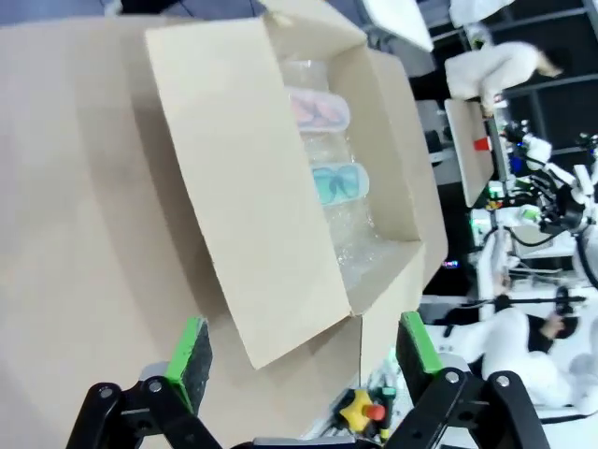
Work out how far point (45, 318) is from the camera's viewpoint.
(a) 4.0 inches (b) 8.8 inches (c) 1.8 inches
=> (b) 8.8 inches
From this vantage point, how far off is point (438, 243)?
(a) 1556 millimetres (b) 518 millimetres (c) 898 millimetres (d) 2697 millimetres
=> (c) 898 millimetres
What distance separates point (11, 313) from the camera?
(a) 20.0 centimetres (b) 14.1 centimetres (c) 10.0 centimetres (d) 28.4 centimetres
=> (a) 20.0 centimetres
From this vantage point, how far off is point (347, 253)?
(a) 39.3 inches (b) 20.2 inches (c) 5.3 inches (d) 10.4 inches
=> (b) 20.2 inches
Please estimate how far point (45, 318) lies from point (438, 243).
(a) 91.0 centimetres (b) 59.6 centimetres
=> (a) 91.0 centimetres
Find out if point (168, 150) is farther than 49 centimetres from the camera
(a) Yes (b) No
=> (b) No
